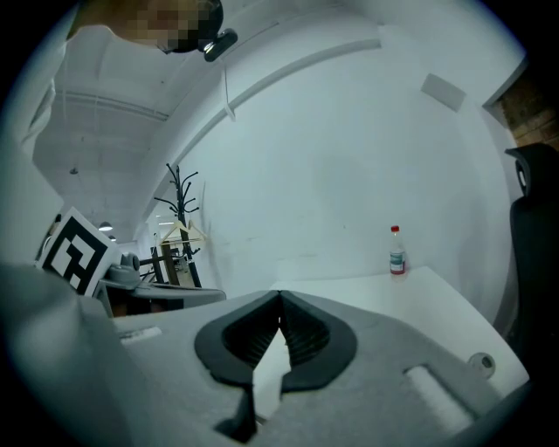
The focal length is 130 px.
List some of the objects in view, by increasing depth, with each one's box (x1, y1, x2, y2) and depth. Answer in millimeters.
- plastic bottle: [390, 225, 406, 275]; 406 mm
- wooden clothes hanger: [159, 220, 207, 245]; 842 mm
- black coat rack: [155, 163, 202, 287]; 898 mm

